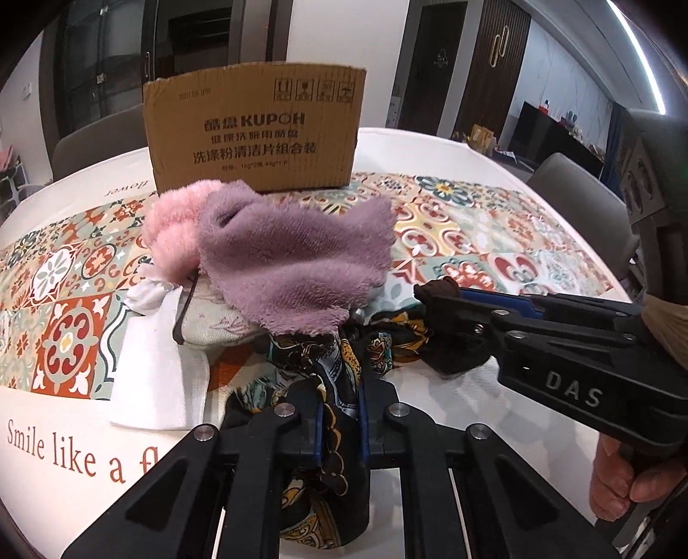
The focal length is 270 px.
nearer the camera, the purple fleece cloth @ (297, 258) or the cardboard box @ (254, 133) ... the purple fleece cloth
the black patterned scarf @ (331, 447) → the purple fleece cloth @ (297, 258) length ... 93 mm
the black patterned scarf @ (331, 447) depth (from camera) ... 81 mm
the cardboard box @ (254, 133)–the point at (443, 366) distance ... 264 mm
the white cloth @ (151, 379) farther than the point at (361, 412) by ... 47 mm
the point at (446, 361) camera distance ... 144 mm
farther from viewpoint the point at (260, 148) vs the point at (254, 197) ... the point at (260, 148)
distance camera to the point at (375, 93) ... 1131 mm
